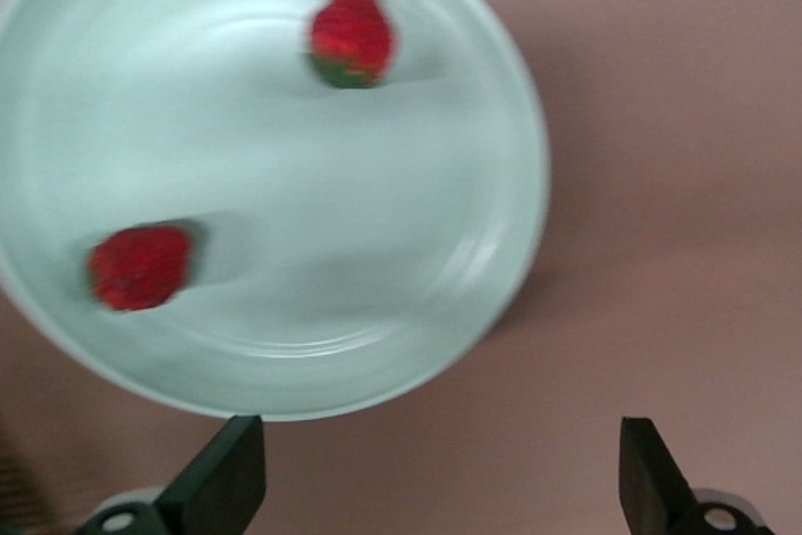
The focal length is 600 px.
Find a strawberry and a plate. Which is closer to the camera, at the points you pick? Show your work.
Strawberry: pixel (350, 33), depth ≈ 20.0 cm
Plate: pixel (369, 220), depth ≈ 24.8 cm
Depths: 20.0 < 24.8
Answer: strawberry
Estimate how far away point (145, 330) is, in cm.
23.7
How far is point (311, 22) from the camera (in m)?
0.203
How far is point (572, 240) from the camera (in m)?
0.270
